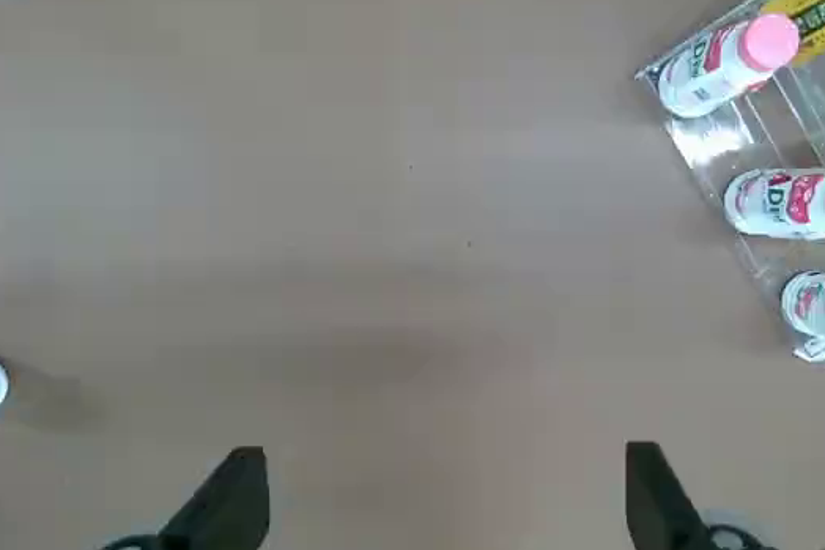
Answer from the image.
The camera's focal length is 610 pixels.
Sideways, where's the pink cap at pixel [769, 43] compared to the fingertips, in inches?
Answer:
right 8.4
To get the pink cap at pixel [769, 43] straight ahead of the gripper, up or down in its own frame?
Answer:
up
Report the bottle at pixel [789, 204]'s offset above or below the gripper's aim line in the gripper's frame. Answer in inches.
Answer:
up 1.5
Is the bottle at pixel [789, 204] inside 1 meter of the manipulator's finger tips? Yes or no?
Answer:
yes
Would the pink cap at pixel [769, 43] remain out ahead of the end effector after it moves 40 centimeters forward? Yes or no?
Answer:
no
